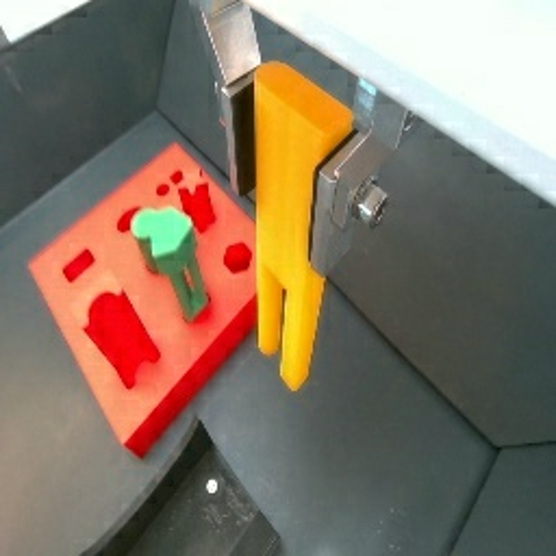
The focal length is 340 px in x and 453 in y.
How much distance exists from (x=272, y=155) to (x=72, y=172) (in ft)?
1.769

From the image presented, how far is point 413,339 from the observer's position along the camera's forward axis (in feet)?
1.270

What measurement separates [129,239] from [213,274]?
0.119 meters

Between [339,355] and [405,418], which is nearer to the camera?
[405,418]

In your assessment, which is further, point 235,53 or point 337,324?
point 337,324

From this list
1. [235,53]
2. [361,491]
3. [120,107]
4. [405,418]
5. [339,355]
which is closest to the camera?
[235,53]

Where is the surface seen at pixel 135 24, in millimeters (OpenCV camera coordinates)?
(-219, -306, 540)

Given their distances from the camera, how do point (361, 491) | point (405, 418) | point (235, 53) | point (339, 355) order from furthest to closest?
point (339, 355) > point (405, 418) > point (361, 491) > point (235, 53)

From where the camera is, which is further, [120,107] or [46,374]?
[120,107]

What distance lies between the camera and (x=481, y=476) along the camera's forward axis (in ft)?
1.135

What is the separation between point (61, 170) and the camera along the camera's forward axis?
0.538m

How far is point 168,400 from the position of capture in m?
0.351

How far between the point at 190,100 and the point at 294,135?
50.0cm

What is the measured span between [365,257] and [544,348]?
185 millimetres

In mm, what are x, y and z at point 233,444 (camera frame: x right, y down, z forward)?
(-41, 136, 368)

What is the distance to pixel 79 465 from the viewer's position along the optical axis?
36.3cm

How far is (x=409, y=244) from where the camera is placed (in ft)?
1.252

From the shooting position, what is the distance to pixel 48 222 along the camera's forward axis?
0.510 meters

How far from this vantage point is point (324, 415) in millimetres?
377

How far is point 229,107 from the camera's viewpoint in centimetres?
12.5

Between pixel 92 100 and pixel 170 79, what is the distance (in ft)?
0.422

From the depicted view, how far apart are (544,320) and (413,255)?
0.126m

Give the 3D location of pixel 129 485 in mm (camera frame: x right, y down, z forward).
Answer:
(-150, 164, 354)
